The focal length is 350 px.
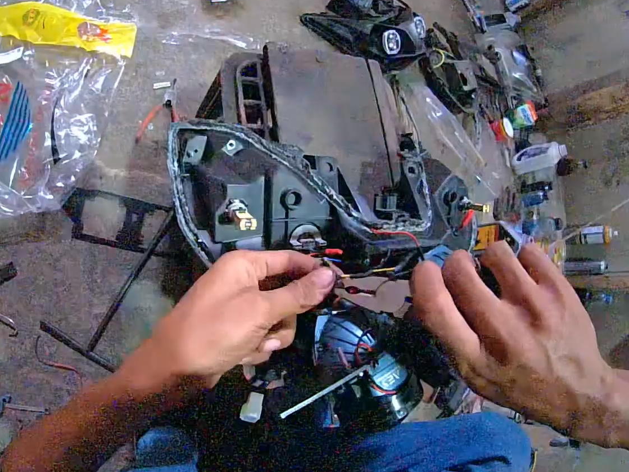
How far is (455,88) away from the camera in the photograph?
0.909m

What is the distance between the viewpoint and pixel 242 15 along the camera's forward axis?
686mm

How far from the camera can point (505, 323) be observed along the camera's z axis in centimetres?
15.5

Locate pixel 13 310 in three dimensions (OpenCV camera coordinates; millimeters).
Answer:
(-490, 139, 403)

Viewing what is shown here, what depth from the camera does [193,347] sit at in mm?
180

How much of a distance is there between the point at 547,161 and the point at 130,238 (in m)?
1.298

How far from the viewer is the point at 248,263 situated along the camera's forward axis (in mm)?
233

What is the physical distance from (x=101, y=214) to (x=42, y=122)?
196 millimetres

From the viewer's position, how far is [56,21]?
0.419m

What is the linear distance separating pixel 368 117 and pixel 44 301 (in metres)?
0.584

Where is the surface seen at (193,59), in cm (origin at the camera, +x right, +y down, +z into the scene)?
(-24.0, -36.4, 61.1)

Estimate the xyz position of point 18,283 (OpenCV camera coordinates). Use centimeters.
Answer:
(-48.4, 9.3, 41.3)

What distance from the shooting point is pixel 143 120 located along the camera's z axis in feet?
1.815

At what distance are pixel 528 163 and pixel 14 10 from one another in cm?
153.9

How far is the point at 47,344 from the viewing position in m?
0.428

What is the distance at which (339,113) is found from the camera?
41.3 centimetres

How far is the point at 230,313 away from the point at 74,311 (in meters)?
0.447
